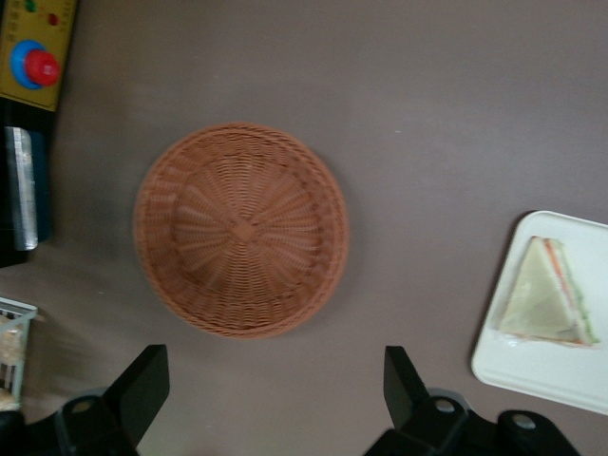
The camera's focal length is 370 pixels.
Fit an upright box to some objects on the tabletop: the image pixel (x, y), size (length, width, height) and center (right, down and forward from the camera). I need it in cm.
- brown wicker basket: [241, 230], [28.2, 28.1, 5.5], [-8.6, 0.6, 52.0] cm

